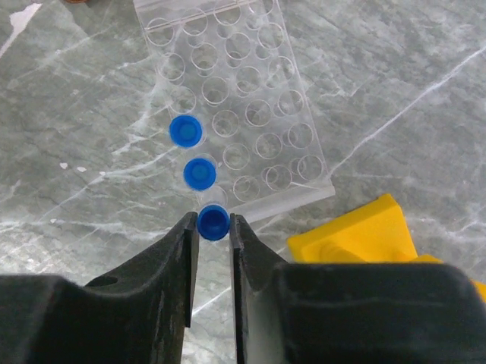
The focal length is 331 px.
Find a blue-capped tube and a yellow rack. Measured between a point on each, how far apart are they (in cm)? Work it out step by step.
Blue-capped tube: pixel (212, 220), depth ≈ 13.8 cm
Yellow rack: pixel (355, 231), depth ≈ 21.0 cm
Difference in the image plane ≈ 8.9 cm
Depth difference = 21.0 - 13.8 = 7.2 cm
Straight-line distance = √(difference in the image plane² + depth difference²) = √(8.9² + 7.2²) = 11.4 cm
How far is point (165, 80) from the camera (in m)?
0.21
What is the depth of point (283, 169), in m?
0.22
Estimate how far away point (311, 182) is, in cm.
22.2
